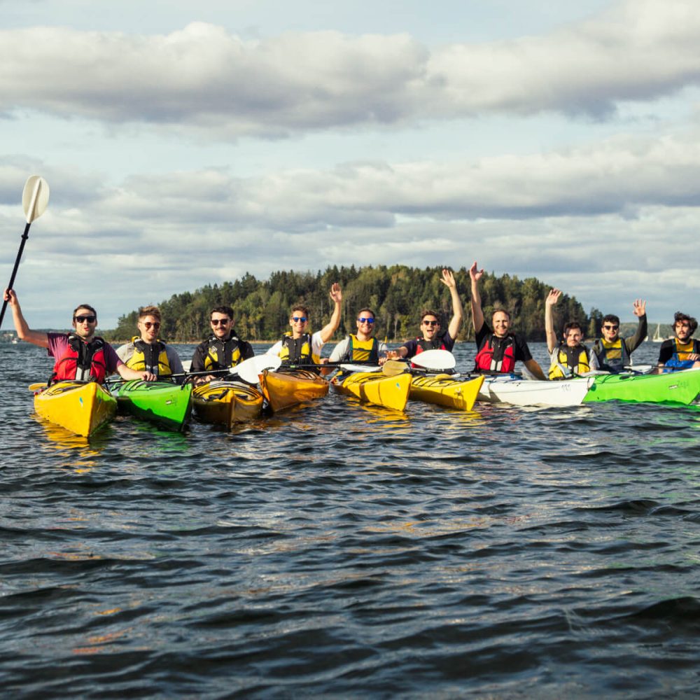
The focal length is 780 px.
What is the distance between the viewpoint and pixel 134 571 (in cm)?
493

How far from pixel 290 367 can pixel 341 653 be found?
10161mm

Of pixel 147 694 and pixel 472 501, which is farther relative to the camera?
pixel 472 501

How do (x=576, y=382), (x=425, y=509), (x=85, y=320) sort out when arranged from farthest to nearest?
1. (x=576, y=382)
2. (x=85, y=320)
3. (x=425, y=509)

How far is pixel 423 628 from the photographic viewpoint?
13.4 ft

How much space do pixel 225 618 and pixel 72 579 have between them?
1.21m

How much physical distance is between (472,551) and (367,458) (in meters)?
3.75

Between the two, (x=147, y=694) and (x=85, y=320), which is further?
(x=85, y=320)

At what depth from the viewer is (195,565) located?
506cm

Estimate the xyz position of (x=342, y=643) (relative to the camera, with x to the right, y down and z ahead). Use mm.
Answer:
(-37, 1473, 3916)

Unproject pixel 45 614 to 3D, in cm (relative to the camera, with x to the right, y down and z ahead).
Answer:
(-167, 145, 430)

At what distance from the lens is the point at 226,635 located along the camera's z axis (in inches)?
158

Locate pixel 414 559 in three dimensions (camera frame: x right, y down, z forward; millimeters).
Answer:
(428, 1386, 5160)

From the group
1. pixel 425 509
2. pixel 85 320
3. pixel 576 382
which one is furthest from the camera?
pixel 576 382

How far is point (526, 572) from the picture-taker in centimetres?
491

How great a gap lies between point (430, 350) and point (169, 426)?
5.52m

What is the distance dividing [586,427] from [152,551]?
773 cm

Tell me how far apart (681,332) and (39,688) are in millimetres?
13144

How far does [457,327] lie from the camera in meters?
14.1

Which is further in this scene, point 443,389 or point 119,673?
point 443,389

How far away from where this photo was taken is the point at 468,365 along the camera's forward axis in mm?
35562

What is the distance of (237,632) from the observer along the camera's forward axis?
405 cm

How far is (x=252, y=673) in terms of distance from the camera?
3621 mm
